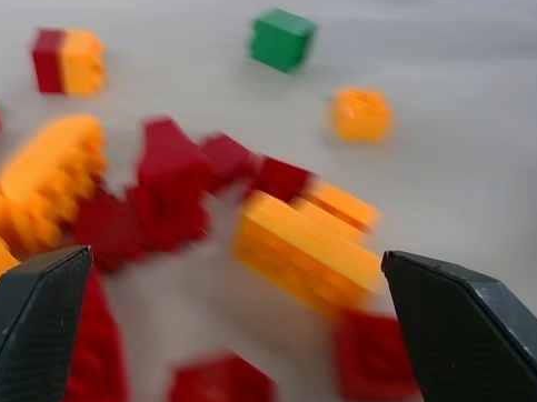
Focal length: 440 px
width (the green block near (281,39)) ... 0.044 meters.
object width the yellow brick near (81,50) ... 0.026 meters.
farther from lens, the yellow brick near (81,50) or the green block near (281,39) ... The green block.
